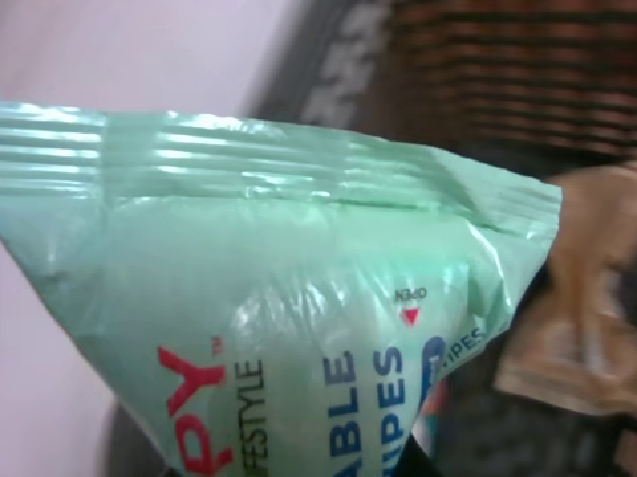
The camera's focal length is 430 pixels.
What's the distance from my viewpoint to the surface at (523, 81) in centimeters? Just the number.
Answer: 35.2
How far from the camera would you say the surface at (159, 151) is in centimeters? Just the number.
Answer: 8.2
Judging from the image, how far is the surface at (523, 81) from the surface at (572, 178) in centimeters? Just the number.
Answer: 10.5
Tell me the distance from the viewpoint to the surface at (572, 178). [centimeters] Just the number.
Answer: 39.2
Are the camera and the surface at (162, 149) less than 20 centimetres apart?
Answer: yes
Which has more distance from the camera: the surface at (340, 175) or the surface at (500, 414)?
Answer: surface at (500, 414)
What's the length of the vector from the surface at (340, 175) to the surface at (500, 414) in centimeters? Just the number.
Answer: 38.2
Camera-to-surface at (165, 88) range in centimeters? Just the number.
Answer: 37.1
